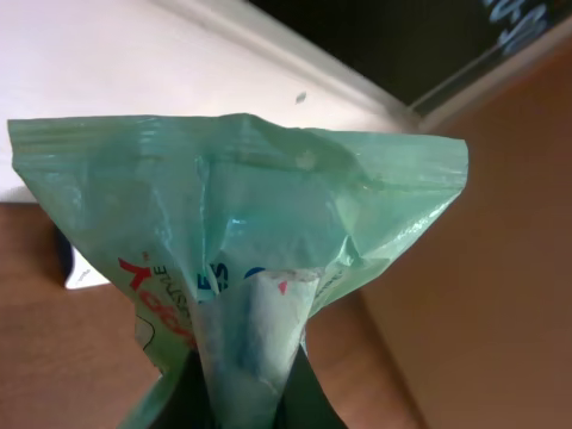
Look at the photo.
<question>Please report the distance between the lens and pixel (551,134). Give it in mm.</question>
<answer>953</answer>
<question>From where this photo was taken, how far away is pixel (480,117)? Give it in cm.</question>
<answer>103.3</answer>
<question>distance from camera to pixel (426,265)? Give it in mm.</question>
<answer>1111</answer>
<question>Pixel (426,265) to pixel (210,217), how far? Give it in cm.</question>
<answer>111.5</answer>
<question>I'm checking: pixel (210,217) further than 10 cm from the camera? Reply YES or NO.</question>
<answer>NO</answer>
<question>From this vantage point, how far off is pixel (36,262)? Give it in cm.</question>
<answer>50.0</answer>
